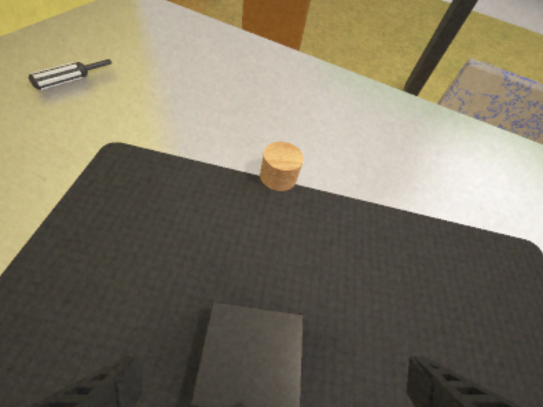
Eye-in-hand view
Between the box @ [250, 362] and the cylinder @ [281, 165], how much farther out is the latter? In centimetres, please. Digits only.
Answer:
10.5
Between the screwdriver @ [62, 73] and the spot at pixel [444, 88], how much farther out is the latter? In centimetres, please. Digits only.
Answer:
178.5
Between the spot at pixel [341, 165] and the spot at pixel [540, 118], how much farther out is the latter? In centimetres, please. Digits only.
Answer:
75.5
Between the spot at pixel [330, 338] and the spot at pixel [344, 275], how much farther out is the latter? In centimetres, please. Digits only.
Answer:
3.8
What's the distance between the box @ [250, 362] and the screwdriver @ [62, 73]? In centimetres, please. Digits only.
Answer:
41.1
